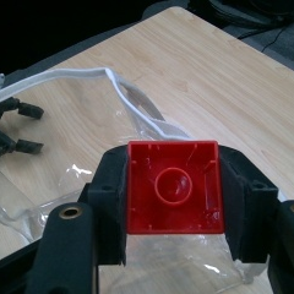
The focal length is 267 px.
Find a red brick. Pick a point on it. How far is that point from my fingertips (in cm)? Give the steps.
Where the fingertips would meet: at (169, 162), depth ≈ 11.2 cm
Red brick: at (174, 186), depth ≈ 9.8 cm
Ahead = object depth − fingertip depth = 9.8 − 11.2 = -1.4 cm
Right of the fingertips ≈ 0.1 cm
Down from the fingertips ≈ 0.8 cm
Straight-line distance = √(ahead² + right² + down²) = √((-1.4)² + 0.1² + 0.8²) = 1.6 cm
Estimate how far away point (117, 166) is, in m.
0.089
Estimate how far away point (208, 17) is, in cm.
164.0
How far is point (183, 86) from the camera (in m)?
0.497
